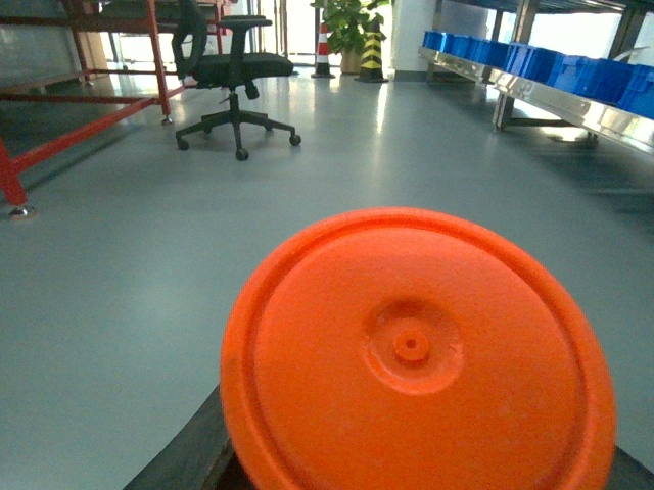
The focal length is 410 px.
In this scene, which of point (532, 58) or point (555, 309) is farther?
point (532, 58)

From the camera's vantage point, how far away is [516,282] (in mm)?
66

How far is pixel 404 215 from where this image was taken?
2.74 inches

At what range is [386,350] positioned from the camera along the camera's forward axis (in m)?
0.066

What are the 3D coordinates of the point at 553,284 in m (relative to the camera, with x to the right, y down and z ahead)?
(0.036, 0.005, 0.067)

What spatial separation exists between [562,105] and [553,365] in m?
2.009

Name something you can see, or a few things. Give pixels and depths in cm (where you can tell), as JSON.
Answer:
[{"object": "plant", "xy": [353, 21]}, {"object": "capacitor", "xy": [419, 358], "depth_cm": 6.6}]

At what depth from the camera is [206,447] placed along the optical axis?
0.069m

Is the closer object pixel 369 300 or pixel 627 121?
pixel 369 300

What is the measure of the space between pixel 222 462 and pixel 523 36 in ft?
9.358

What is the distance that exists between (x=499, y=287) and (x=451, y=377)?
0.054 feet

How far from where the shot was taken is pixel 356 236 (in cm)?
6.8

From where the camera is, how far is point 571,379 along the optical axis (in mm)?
63

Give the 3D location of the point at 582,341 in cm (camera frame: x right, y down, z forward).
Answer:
(3.9, 1.4, 6.4)

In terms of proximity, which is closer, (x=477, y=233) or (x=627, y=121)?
(x=477, y=233)

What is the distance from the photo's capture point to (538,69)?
1996 millimetres

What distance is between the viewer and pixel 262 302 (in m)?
0.066
